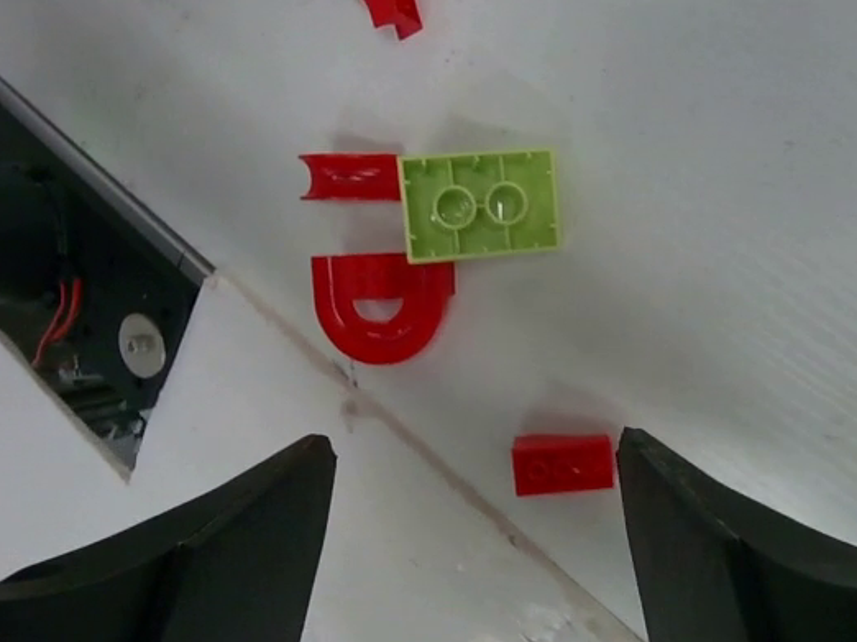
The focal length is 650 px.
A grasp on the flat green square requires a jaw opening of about 1.2 inches.
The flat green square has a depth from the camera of 7.8 inches.
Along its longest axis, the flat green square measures 1.8 inches.
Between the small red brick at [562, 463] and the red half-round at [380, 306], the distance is 3.4 inches.
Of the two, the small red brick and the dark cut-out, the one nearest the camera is the small red brick.
